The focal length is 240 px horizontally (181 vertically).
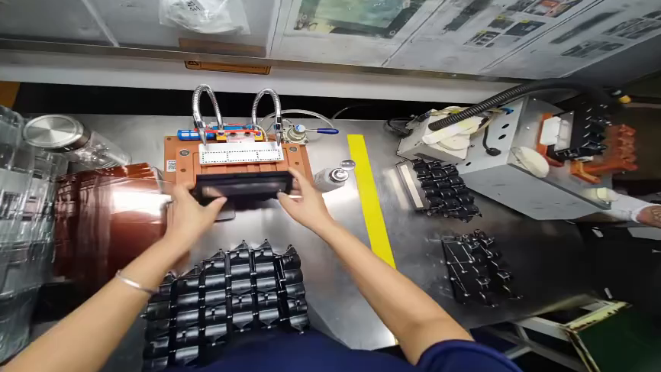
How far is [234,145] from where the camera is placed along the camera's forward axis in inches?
18.15

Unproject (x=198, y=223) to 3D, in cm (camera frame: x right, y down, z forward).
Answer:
(-19.2, 7.3, 32.9)

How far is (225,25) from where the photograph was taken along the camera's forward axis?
0.829 feet

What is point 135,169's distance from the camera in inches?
17.75

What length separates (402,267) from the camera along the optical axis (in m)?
0.644

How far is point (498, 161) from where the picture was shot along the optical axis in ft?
2.101

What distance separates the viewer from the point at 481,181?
72.2 centimetres

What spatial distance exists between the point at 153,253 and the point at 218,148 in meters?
0.266

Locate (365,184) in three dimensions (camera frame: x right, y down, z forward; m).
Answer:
(0.085, -0.006, 0.656)

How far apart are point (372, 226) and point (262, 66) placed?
526 millimetres

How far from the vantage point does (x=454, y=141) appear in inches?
26.06

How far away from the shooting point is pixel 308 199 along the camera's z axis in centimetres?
40.0

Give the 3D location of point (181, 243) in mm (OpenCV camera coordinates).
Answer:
(-203, 104, 308)

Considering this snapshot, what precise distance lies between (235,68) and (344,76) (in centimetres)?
23.2

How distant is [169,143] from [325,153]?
0.410 m

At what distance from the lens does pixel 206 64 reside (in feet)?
1.184
